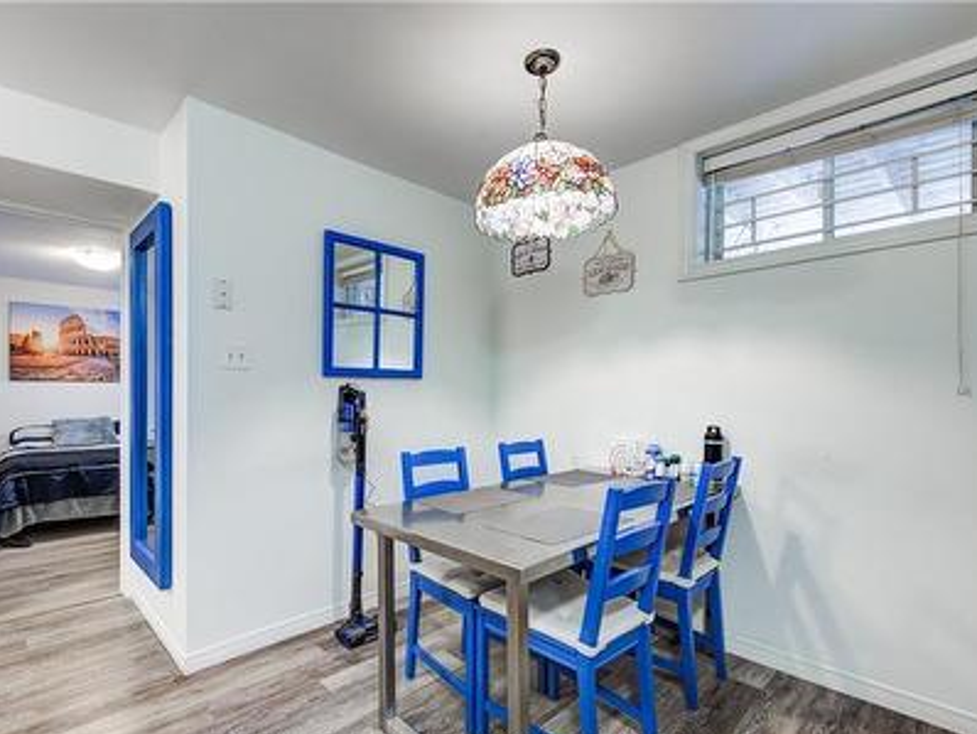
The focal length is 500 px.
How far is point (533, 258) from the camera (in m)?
3.366
